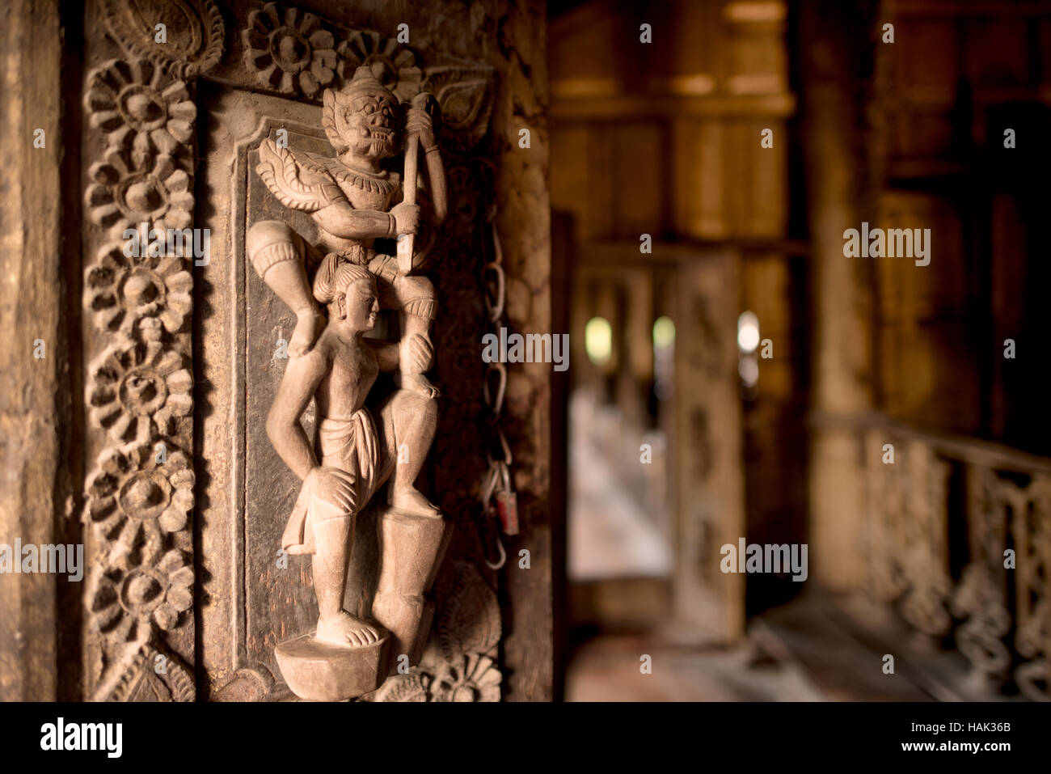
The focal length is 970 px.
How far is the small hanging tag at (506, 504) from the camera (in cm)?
87.4
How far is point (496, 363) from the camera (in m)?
0.886
